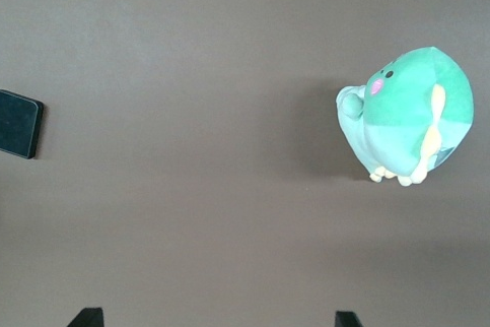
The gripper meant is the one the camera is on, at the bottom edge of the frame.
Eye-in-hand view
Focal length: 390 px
Find the left/right offset of the green plush toy relative to the tips of the gripper. right by 159 mm
on the wrist cam picture how far up or down is the green plush toy from where the fingers aim up by 87 mm
By how much should the gripper move forward to bring its tips level with the green plush toy? approximately 216 mm
